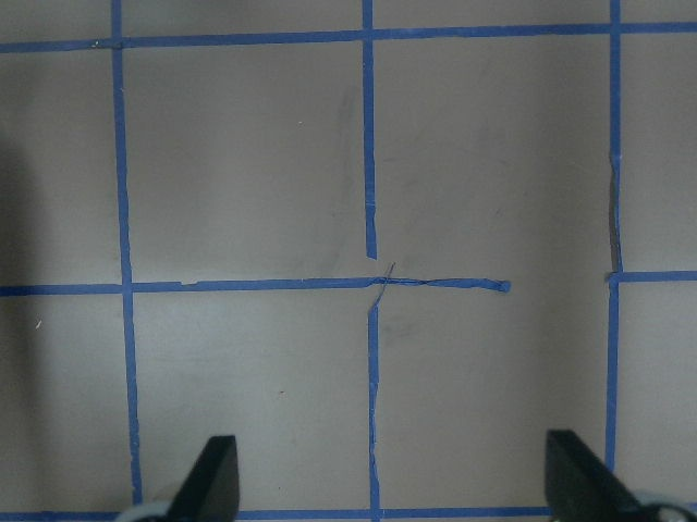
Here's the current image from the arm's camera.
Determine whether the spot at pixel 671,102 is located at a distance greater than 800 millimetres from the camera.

No

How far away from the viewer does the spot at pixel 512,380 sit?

50.5 centimetres

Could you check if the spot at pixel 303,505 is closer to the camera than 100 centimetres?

Yes

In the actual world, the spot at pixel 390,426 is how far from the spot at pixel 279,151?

29.5 centimetres

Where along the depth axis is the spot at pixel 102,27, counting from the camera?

48.8 centimetres

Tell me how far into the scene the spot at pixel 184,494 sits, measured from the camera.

11.4 centimetres

